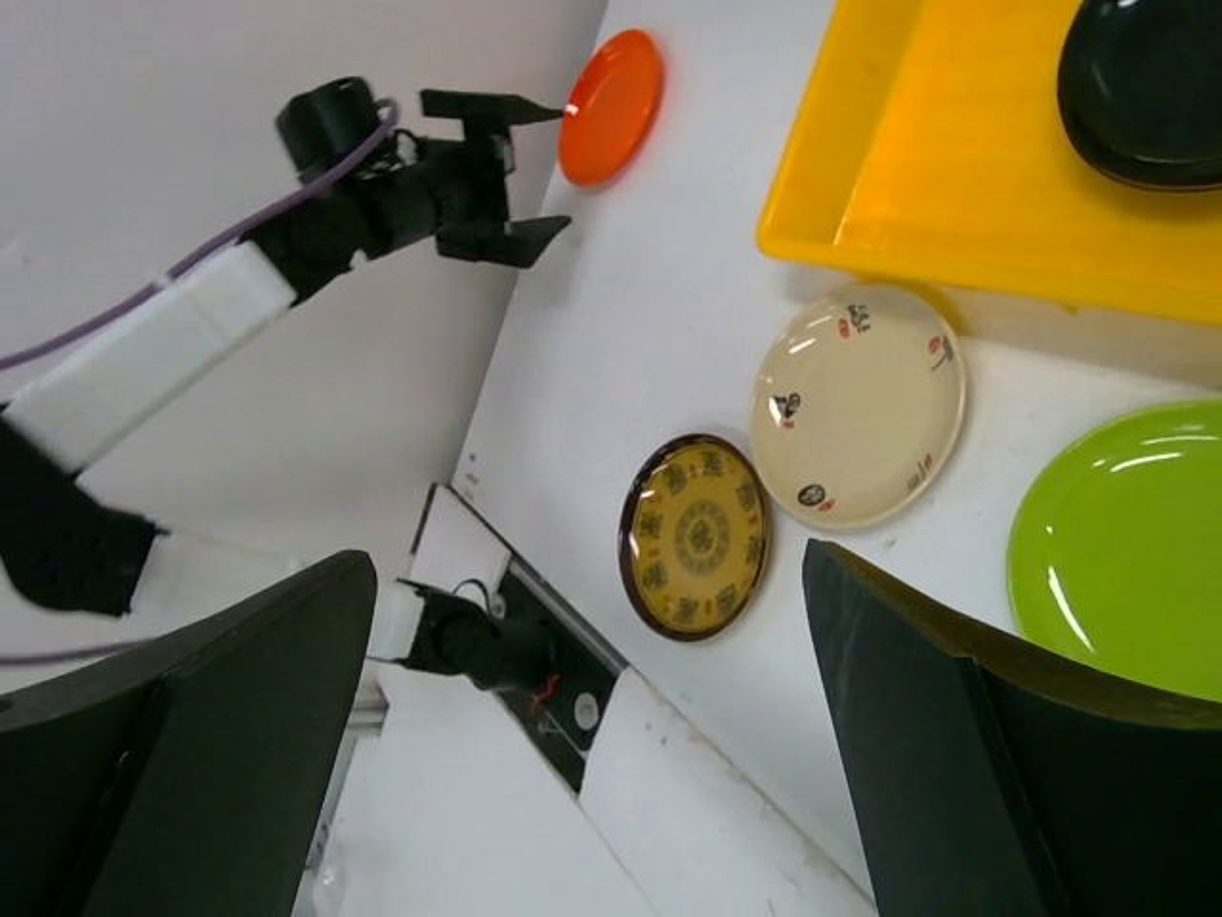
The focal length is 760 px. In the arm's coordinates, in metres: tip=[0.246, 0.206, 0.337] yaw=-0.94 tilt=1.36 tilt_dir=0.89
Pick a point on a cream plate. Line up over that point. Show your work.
Cream plate: at (860, 405)
Spot straight below the gripper: (1131, 657)
Offset right in the image ≈ -0.113 m
Offset up in the image ≈ 0.163 m
Image right, in the arm's axes = (cos(yaw), sin(yaw)) = (cos(-0.94), sin(-0.94)) = (0.590, -0.808)
Image up, in the arm's axes = (-sin(yaw), cos(yaw)) = (0.808, 0.590)
Move = offset right × image right + offset up × image up = -0.113 × (0.590, -0.808) + 0.163 × (0.808, 0.590) = (0.065, 0.187) m
Goal = tip + move = (0.246, 0.206) + (0.065, 0.187) = (0.311, 0.393) m
Distance to move = √(0.065² + 0.187²) = 0.198 m
Already lined up (within 0.02 m)? 0.198 ≥ 0.02, so no
